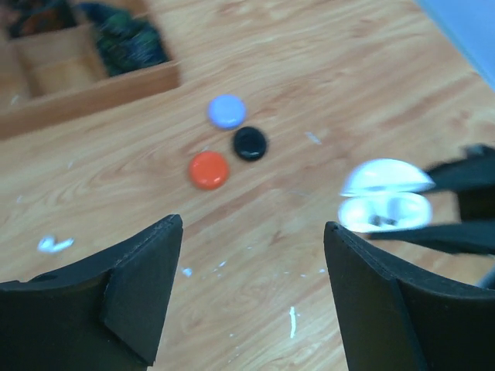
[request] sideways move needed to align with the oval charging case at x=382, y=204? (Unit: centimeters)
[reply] 7.4 centimeters to the right
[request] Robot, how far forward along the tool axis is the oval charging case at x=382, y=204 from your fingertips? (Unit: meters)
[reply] 0.023 meters
